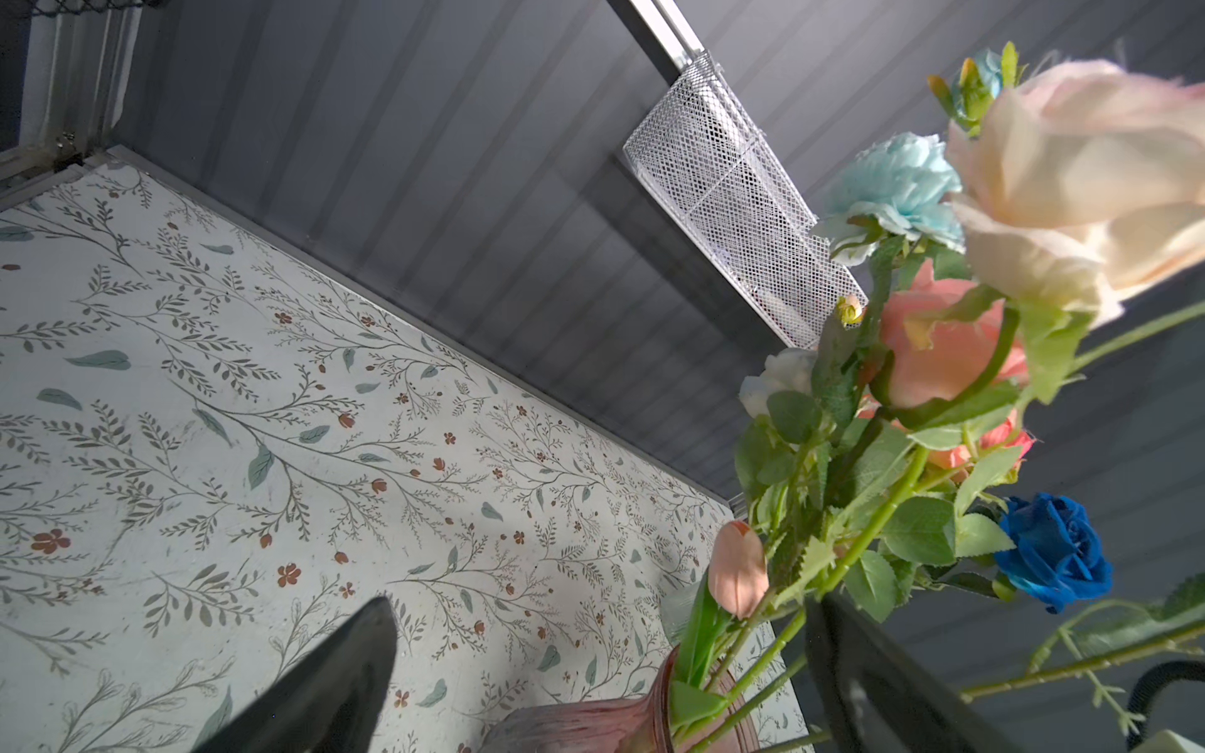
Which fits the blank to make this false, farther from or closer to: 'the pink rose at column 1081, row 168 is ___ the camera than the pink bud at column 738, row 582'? farther from
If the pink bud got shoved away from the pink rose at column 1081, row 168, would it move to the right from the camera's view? no
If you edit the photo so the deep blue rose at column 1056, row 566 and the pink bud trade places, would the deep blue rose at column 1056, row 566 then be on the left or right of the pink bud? left
